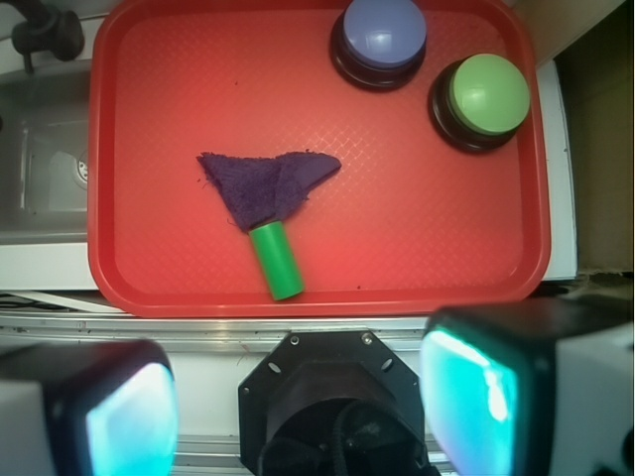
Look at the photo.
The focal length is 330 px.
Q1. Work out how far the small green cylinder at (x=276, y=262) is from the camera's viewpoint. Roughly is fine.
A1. Its depth is about 0.26 metres.

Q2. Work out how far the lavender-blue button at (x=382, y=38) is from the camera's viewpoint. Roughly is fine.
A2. Its depth is about 0.26 metres.

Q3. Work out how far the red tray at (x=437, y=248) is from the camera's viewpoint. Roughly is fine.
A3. Its depth is about 0.29 metres.

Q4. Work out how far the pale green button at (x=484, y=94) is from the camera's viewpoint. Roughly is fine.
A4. Its depth is about 0.27 metres.

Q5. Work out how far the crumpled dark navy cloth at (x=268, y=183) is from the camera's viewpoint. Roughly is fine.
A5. Its depth is about 0.27 metres.

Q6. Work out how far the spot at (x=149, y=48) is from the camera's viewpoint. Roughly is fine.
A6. Its depth is about 0.29 metres.

